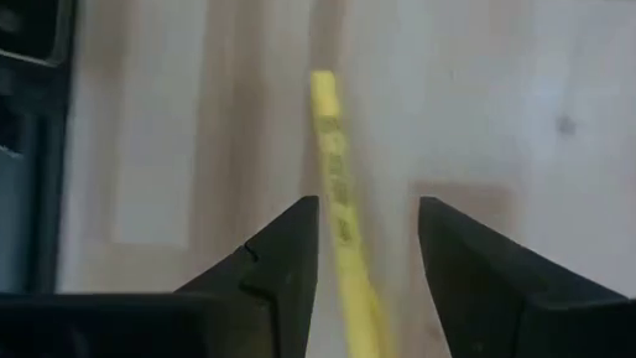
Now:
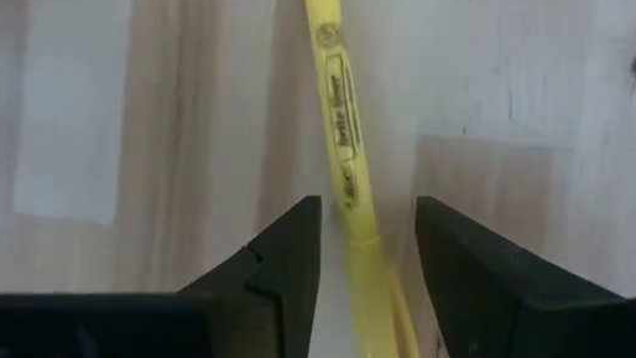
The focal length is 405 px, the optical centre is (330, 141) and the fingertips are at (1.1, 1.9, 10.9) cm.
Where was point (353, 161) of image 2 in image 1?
[345, 213]
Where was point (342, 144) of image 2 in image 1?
[336, 201]
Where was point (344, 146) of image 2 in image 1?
[338, 203]
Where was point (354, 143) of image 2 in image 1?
[345, 201]
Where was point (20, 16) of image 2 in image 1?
[117, 93]
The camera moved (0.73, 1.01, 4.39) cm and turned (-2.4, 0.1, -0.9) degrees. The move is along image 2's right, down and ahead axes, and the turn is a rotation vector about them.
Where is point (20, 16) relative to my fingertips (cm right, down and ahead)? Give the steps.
Match in image 1: (117, 93)
Lens distortion: small
Corrected for the turn = (117, 93) rotated by (2.4, -0.1, 0.9) degrees = (116, 72)
Parallax in x = 116 - 20 = 96 px
Pixels from centre = 116 - 330 = -214 px
Depth = (focal length * move right - pixels from centre * move ahead) / parallax = (405 * 0.73 - (-214) * 4.39) / 96 = (295.65 - (-939.46)) / 96 = 1235.11 / 96 = 12.9 cm
Right of the camera = (x - centre x) * depth / focal length = (20 - 330) * 12.9 / 405 = -9.9 cm
Down from the camera = (y - centre y) * depth / focal length = (16 - 141) * 12.9 / 405 = -4.0 cm
Offset = (right, down, depth) - fingertips = (-9.9, -4.0, 12.9) - (1.1, 1.9, 10.9) = (-11.0, -5.9, 2.0) cm
Would closing now pinch that exact spot? no
